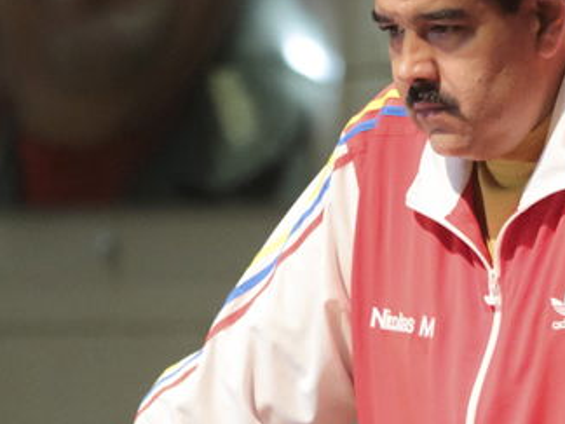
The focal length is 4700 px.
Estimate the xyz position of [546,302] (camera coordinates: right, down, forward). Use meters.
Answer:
(0.28, 0.10, 5.04)

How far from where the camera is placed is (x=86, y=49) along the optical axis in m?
10.5

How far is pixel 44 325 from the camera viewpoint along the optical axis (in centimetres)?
1053

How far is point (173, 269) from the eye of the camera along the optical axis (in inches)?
404

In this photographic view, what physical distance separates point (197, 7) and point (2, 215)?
0.75 m

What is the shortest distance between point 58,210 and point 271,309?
5.13m

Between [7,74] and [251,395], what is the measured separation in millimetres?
5223

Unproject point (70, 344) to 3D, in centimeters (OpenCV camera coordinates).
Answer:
(-47, 29, 1046)

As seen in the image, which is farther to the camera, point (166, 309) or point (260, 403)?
point (166, 309)

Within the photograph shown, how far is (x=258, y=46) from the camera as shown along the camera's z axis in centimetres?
1015

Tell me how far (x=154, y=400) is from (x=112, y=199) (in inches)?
195

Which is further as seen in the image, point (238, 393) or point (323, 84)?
point (323, 84)

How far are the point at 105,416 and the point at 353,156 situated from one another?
4828 mm

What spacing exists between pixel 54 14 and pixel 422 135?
511 centimetres

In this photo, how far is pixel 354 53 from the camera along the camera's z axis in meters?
9.93

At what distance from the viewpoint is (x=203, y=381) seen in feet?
18.0

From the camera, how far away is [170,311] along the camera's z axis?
1024cm

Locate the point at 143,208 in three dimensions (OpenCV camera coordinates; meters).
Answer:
(-0.31, -0.01, 10.37)

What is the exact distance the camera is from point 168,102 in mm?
10341

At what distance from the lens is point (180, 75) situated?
10.3 metres

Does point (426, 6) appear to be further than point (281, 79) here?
No
